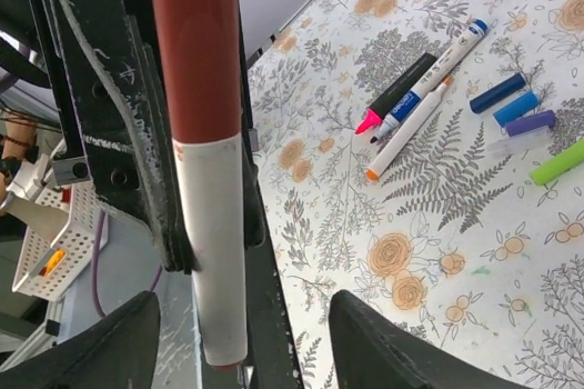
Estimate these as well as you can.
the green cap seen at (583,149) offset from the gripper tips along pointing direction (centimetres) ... 16
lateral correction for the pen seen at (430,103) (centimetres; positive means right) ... 16
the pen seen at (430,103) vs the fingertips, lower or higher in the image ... higher
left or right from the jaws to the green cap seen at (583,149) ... right
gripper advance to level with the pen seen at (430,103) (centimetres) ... 28
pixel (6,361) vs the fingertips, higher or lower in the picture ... lower
